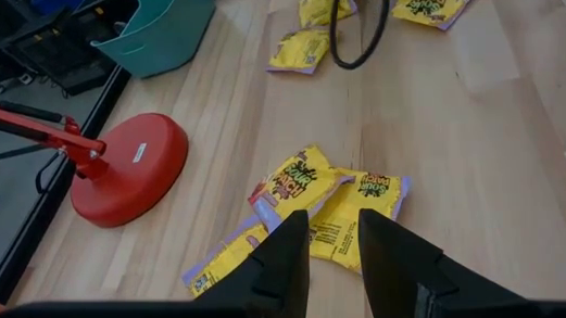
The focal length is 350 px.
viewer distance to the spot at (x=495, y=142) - 25.7 centimetres
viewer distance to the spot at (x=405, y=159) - 28.1 centimetres
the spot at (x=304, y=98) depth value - 37.7 centimetres
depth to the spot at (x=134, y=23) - 60.2 centimetres
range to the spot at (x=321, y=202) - 27.0 centimetres
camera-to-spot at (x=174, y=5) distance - 49.2 centimetres
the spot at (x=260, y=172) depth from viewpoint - 34.0 centimetres
